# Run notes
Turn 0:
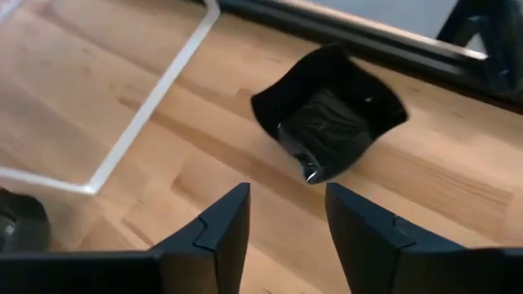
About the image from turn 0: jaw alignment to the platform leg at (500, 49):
right 15 centimetres and up 5 centimetres
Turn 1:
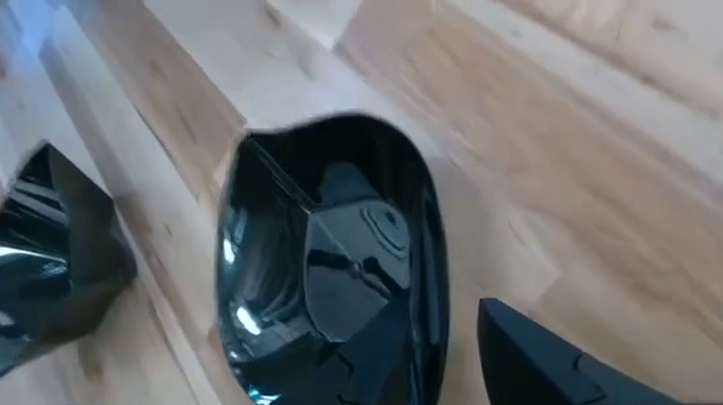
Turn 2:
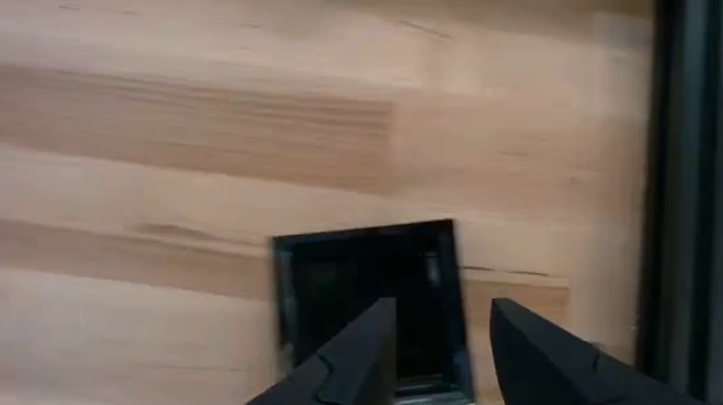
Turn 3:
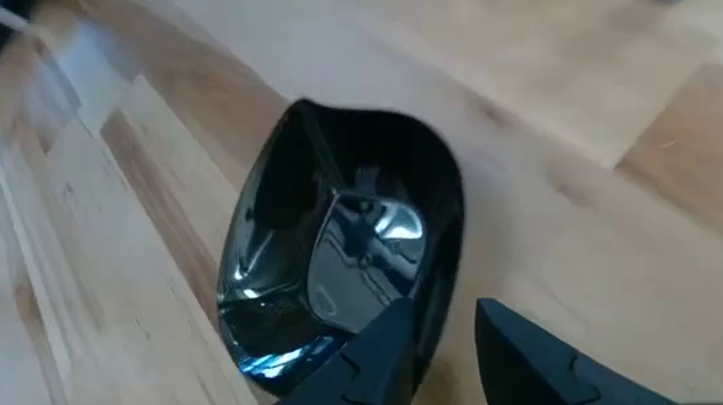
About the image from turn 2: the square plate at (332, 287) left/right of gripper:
left
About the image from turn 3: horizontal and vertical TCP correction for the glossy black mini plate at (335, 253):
left 3 centimetres and up 0 centimetres
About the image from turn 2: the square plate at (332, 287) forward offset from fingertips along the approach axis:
4 centimetres
